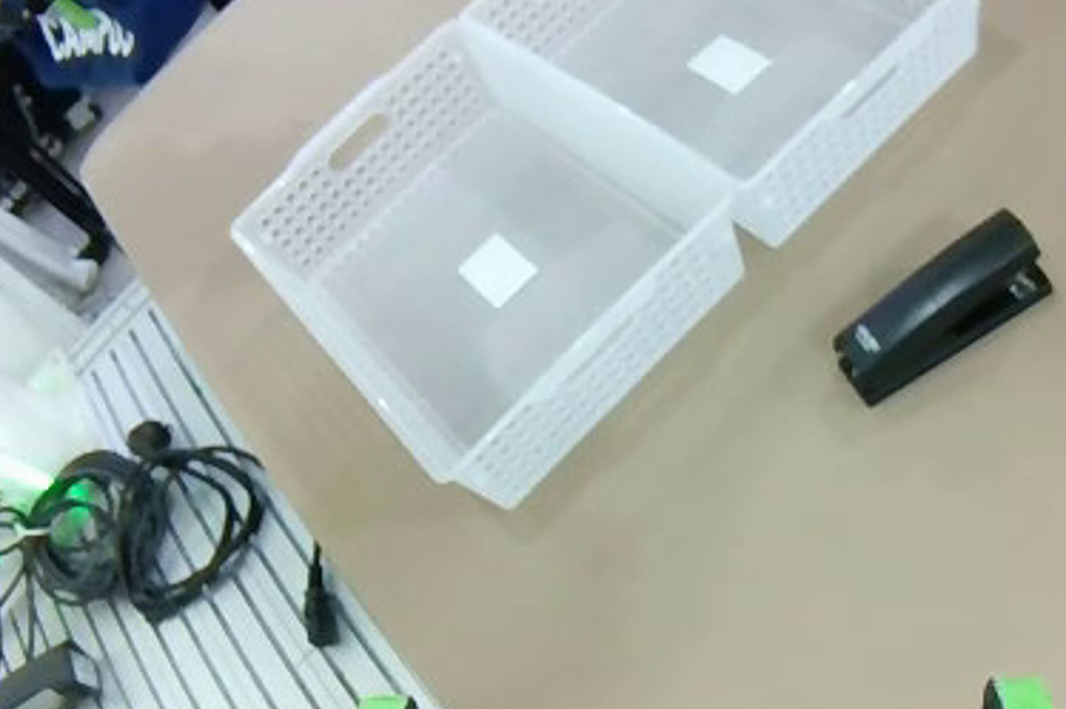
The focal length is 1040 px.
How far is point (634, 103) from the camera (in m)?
0.68
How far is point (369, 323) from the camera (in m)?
0.66
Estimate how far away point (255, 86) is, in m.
0.84
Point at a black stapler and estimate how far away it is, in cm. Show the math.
Location: (981, 283)
Edges: (840, 369), (1035, 245)
Size in pixels = √((1035 - 840)² + (369 - 245)²) = 231 px
True size ≈ 11.6 cm
Depth = focal length · true size / size in pixels = 1040 · 11.6 / 231 = 52.2 cm
